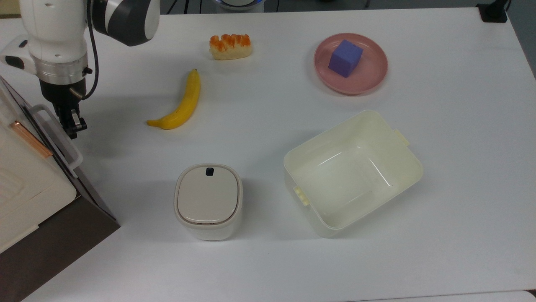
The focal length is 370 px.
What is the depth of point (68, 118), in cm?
70.9
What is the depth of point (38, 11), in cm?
52.8
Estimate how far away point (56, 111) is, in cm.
72.8
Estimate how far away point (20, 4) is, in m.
0.535
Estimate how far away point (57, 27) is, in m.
0.550
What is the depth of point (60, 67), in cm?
60.4
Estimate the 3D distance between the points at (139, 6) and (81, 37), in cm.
10.6
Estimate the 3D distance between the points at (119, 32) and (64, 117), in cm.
22.9
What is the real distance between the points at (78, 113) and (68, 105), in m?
0.026
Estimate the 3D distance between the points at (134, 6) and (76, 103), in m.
0.217
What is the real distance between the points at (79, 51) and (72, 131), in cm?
17.0
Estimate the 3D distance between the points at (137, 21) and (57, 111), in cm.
26.7
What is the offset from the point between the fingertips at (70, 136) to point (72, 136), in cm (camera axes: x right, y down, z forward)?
1.0, 0.2, -1.3
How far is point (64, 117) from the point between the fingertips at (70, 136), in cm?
7.0
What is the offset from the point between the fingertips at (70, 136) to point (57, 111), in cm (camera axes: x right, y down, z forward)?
0.5, -4.5, -6.1
